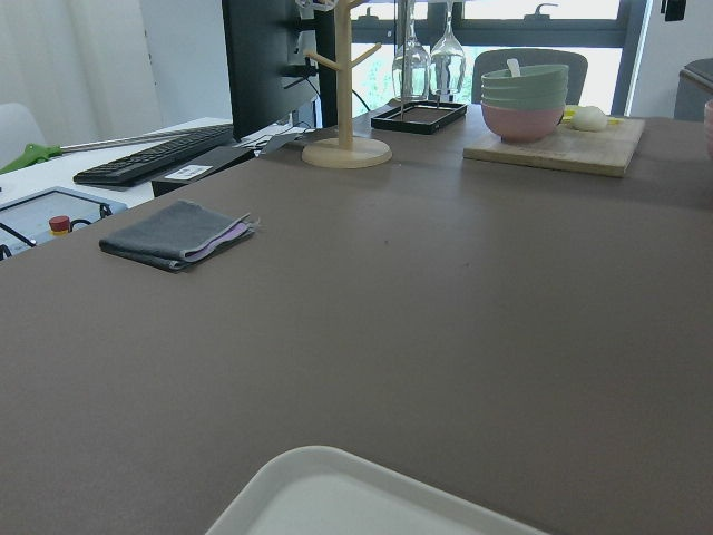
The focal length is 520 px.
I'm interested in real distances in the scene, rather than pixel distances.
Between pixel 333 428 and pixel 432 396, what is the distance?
0.071 meters

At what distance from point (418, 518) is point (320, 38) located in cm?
98.6

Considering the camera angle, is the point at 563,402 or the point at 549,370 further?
the point at 549,370

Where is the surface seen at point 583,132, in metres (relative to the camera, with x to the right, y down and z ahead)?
(0.394, -0.241, 0.902)

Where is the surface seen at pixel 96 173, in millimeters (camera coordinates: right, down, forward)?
(-542, -202, 1077)

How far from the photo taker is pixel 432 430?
319 millimetres

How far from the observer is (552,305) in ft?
1.447

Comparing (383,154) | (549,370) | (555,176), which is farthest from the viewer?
(383,154)

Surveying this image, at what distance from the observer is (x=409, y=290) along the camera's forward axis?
0.470 meters

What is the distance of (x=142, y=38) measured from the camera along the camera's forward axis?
6.845 ft

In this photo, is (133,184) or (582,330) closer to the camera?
(582,330)

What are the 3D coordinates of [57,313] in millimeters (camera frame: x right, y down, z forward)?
(-261, 38, 450)

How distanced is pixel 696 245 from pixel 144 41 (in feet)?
7.096

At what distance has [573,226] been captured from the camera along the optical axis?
58.7cm

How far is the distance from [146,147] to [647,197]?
1153 mm

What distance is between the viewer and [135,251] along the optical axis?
1.759 feet

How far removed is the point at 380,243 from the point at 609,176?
15.39 inches

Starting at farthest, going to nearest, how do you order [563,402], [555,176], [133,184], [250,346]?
[133,184], [555,176], [250,346], [563,402]

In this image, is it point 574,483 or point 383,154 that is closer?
point 574,483

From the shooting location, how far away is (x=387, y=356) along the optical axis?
38.6 cm

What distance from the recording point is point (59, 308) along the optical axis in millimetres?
457

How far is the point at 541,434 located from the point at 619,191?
0.484 metres

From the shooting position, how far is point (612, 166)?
73.0 cm
